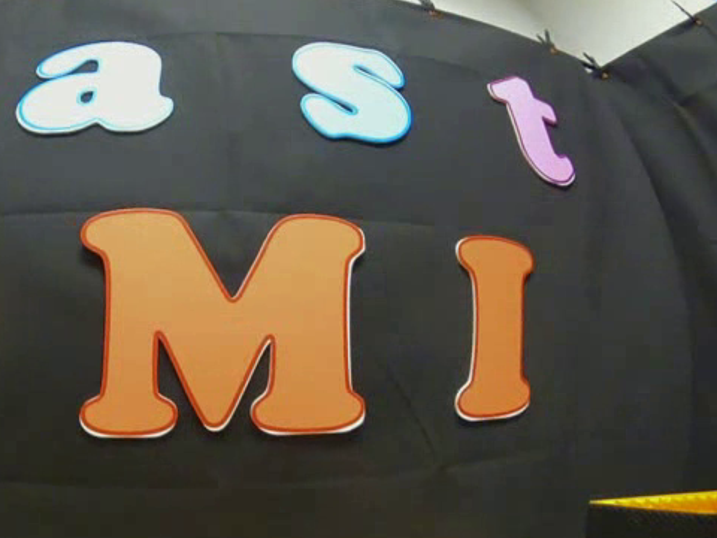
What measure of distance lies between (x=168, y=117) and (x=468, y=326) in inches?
23.12

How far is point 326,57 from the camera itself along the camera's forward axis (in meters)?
0.778

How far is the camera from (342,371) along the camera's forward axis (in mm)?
671

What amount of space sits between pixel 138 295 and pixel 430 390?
1.543 ft

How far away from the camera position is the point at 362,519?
0.658 metres

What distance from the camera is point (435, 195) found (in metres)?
0.814

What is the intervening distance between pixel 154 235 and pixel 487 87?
2.558 feet

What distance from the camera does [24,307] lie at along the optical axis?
0.492m

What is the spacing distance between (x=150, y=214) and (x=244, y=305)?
0.187m

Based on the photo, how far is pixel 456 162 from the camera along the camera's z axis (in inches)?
33.60

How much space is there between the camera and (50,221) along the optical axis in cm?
52.8

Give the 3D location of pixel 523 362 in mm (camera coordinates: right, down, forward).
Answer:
(304, 164, 810)

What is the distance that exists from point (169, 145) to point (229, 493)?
1.856 feet

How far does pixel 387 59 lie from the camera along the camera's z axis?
2.769 ft

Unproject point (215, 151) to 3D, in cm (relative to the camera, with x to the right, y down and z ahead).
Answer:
(-19.0, -19.7, 65.4)

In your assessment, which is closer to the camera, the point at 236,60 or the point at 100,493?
the point at 100,493

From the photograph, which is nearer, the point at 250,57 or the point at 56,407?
the point at 56,407

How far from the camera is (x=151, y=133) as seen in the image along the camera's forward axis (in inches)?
24.22

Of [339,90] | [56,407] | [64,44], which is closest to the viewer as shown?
[56,407]

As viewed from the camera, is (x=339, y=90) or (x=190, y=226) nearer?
(x=190, y=226)

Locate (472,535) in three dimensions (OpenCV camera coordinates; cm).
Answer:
(25.5, 51.1, 73.9)

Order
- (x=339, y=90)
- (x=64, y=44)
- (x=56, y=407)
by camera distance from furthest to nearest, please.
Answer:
(x=339, y=90)
(x=64, y=44)
(x=56, y=407)

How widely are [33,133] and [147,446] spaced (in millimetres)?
526
